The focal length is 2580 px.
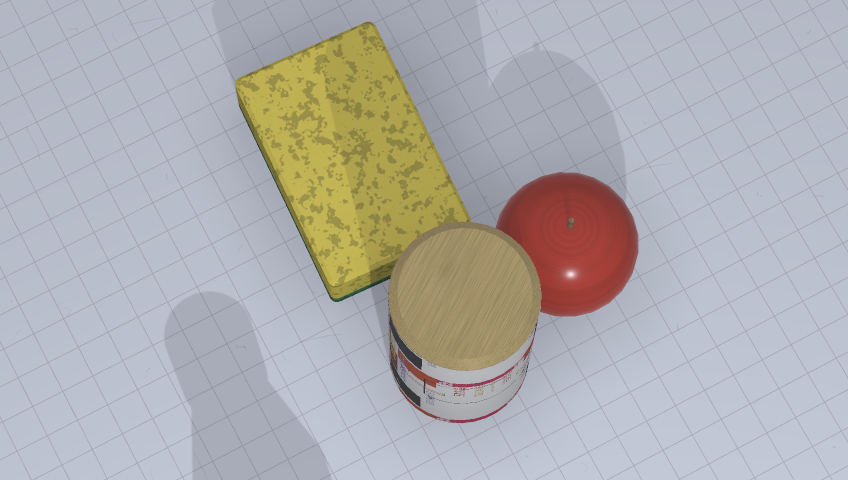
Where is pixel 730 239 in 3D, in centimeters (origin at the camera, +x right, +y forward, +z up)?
(14.7, 123.9, 0.0)

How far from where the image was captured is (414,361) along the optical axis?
112.0 centimetres

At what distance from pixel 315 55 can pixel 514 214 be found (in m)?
0.127

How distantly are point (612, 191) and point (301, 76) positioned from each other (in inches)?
6.22

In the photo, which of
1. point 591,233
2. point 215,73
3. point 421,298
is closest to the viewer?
point 421,298

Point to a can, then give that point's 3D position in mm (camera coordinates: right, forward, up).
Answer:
(462,321), at (16, 1102, -35)

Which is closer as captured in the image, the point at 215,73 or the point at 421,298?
the point at 421,298

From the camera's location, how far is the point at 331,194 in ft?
3.965

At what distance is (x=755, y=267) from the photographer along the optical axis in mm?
1236

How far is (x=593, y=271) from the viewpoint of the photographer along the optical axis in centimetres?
117.6

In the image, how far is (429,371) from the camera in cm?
111.8

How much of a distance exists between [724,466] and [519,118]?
19.6cm

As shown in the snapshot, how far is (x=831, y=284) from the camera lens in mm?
1234

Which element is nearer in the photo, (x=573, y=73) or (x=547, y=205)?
(x=547, y=205)

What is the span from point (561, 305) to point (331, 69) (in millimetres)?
159

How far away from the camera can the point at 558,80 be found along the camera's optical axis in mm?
1260

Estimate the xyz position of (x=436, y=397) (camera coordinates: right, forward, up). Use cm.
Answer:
(0.6, 116.3, -7.1)

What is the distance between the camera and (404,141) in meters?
1.216
